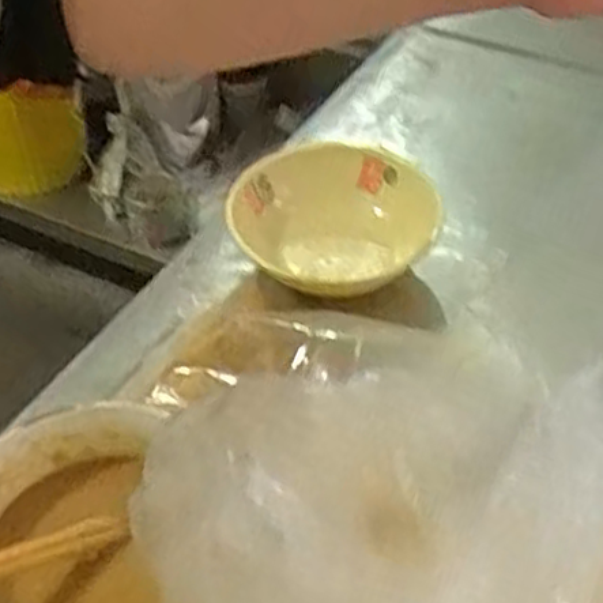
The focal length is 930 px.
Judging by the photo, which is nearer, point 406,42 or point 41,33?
point 41,33

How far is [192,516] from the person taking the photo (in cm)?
34.9

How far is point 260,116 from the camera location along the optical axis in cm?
177.3

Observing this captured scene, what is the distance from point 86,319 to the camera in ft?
5.964

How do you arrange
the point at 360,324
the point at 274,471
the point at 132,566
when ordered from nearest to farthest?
the point at 274,471, the point at 132,566, the point at 360,324

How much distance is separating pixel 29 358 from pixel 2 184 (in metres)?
0.336

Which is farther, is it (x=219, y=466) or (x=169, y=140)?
(x=169, y=140)

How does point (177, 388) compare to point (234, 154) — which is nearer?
point (177, 388)

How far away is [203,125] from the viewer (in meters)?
1.773

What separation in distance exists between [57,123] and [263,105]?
0.377 meters

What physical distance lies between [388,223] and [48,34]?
40.7cm

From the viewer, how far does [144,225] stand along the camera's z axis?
65.27 inches

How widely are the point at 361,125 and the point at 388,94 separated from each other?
55 millimetres

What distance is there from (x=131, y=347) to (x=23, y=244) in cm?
132.7

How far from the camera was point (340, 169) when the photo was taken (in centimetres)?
76.9

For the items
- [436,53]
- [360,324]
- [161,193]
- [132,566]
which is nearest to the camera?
[132,566]

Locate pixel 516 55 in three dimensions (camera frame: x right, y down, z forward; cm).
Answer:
(21.9, -25.1, 94.7)

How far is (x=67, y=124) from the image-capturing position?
1.672 m

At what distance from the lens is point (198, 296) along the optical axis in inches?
28.04

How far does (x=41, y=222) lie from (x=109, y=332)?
1.149 meters

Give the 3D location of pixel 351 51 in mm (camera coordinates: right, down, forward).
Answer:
(57, -281, 1051)

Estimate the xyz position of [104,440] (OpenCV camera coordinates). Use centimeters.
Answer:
(-11.4, 8.1, 54.0)

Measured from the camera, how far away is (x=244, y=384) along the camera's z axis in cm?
36.5
